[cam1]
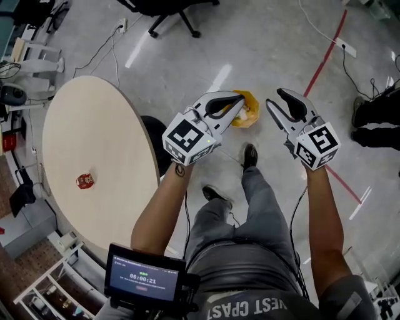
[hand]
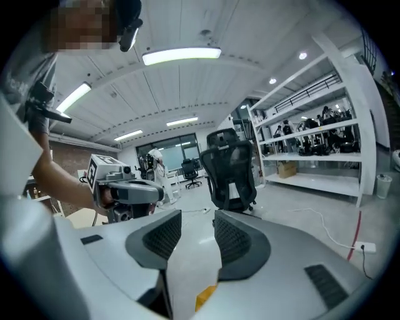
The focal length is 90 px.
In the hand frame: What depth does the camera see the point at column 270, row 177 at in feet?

6.5 ft.

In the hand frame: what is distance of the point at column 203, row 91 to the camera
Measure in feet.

8.2 ft.

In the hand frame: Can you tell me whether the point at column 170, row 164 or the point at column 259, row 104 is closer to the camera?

The point at column 259, row 104.

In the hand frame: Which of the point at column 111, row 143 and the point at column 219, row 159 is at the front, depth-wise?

The point at column 219, row 159.

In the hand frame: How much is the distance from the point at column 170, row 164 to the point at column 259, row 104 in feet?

14.6 ft.

